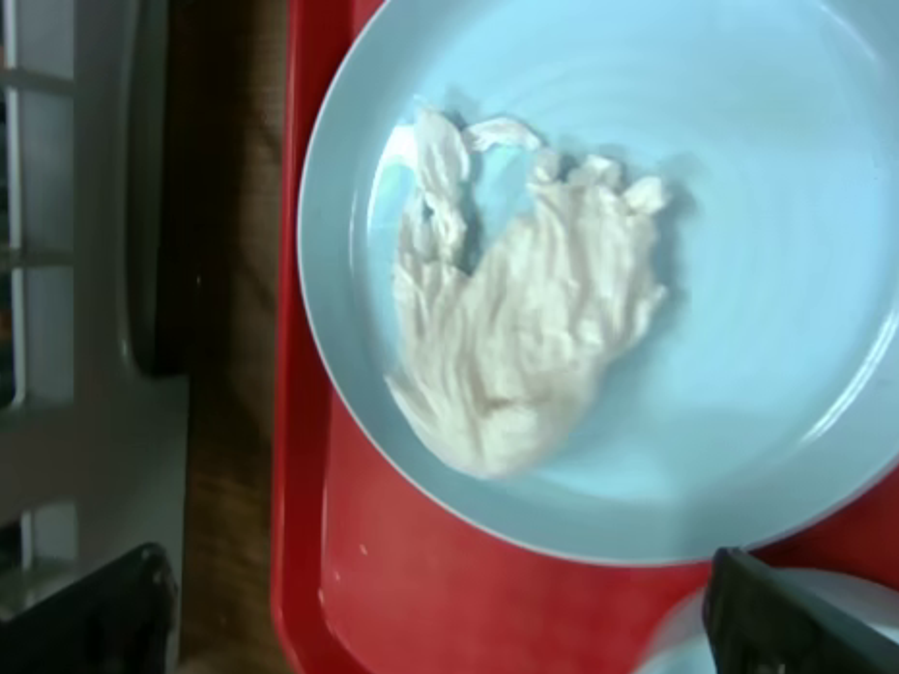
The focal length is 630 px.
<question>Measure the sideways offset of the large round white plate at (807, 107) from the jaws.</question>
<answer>right by 9.6 cm</answer>
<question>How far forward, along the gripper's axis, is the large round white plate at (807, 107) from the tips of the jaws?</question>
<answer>10.3 cm</answer>
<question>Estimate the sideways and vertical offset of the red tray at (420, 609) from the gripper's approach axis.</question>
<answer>left by 0.8 cm / down by 12.5 cm</answer>
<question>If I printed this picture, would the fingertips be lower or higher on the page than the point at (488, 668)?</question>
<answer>higher</answer>
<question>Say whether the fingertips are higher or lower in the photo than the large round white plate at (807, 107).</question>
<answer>lower</answer>
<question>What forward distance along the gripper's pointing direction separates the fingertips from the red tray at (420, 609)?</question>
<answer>10.9 cm</answer>
